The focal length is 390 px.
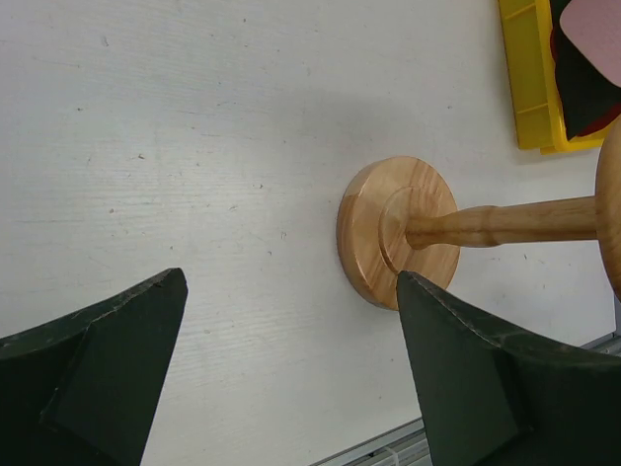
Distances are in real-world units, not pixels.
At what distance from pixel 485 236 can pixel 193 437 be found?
26.7cm

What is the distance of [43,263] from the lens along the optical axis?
237 mm

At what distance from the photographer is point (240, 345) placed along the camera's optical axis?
1.000 ft

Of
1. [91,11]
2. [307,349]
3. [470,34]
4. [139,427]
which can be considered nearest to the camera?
[139,427]

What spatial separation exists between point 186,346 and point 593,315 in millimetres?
659

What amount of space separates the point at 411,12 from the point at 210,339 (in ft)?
1.306

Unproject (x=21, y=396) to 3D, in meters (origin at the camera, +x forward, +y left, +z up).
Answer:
(0.064, 0.049, -0.028)

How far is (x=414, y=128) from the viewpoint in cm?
42.2

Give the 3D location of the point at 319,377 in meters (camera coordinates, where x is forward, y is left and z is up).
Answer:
(0.343, -0.008, -0.129)

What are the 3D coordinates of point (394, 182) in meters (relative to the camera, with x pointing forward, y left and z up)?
(0.371, -0.080, 0.048)

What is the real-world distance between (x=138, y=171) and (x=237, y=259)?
9.7 centimetres

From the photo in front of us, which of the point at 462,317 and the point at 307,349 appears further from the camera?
the point at 307,349

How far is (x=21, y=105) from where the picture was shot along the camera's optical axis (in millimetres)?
235

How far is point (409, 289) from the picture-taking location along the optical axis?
135 millimetres

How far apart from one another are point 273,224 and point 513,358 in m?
0.268

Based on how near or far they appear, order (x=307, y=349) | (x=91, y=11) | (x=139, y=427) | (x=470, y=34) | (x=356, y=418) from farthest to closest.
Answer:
(x=470, y=34) > (x=356, y=418) > (x=307, y=349) > (x=91, y=11) > (x=139, y=427)

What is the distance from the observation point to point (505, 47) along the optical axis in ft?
1.707

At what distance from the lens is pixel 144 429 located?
112 mm

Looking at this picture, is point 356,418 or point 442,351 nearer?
point 442,351

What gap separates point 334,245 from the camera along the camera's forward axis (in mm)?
358

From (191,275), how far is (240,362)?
0.263ft

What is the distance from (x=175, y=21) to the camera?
0.943 ft

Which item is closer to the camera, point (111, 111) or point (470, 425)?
point (470, 425)
